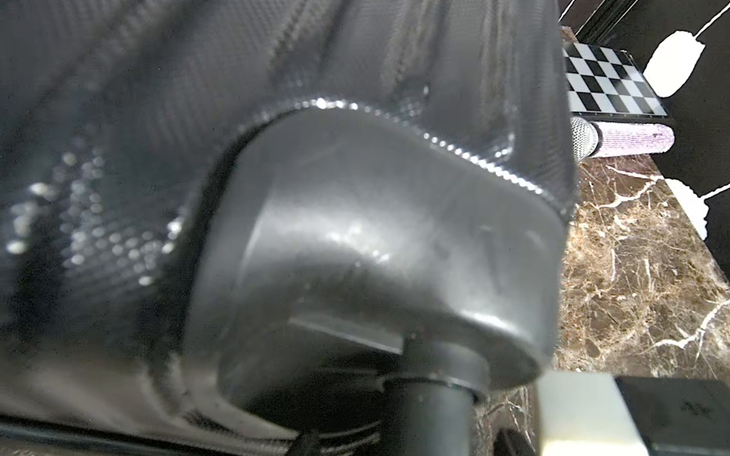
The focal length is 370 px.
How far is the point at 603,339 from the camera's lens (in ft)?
1.115

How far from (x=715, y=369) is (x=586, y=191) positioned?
22.7 centimetres

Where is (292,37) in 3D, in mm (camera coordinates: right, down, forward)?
(-12, -30, 64)

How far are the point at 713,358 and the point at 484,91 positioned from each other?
0.501m

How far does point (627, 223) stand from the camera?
1.423 ft

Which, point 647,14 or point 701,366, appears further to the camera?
point 647,14

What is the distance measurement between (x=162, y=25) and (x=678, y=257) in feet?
1.875

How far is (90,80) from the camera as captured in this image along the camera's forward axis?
5.8 centimetres

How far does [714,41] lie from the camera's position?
1.614ft

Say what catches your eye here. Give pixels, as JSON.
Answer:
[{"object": "zipper track", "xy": [47, 433]}]

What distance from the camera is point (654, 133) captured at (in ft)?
1.555

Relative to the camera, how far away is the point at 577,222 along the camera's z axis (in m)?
0.407

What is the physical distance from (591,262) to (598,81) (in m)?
0.275

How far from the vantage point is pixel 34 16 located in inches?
2.34

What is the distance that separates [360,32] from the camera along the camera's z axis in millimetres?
69

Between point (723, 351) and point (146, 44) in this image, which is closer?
point (146, 44)

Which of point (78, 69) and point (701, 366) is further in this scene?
point (701, 366)

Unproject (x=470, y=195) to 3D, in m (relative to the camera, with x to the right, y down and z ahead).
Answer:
(0.018, -0.005, 0.060)
